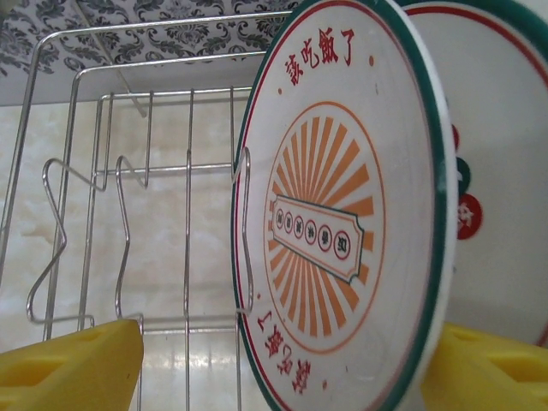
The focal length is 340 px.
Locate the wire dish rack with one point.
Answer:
[128, 214]

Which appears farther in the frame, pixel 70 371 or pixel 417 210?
pixel 417 210

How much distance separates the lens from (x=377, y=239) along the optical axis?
107 mm

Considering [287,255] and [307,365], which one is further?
[287,255]

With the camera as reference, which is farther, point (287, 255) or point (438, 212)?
point (287, 255)

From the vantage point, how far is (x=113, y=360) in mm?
78

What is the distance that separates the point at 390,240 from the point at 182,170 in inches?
7.86

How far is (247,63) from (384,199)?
0.609ft

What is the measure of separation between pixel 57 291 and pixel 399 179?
0.255 m

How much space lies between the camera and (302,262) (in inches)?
6.20

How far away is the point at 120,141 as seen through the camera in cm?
27.2

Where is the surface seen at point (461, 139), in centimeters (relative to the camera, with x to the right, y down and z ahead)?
(6.7, -2.5, 12.0)

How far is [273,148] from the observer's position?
0.180m

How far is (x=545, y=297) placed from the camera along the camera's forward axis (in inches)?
3.50

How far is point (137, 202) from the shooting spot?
0.849 ft

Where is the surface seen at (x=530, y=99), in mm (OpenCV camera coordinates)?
(73, -31, 95)

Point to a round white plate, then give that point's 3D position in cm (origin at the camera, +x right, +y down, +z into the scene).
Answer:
(342, 214), at (2.6, 0.2, 12.8)

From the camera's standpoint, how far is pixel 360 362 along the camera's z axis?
0.363ft

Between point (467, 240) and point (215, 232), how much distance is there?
0.174 metres
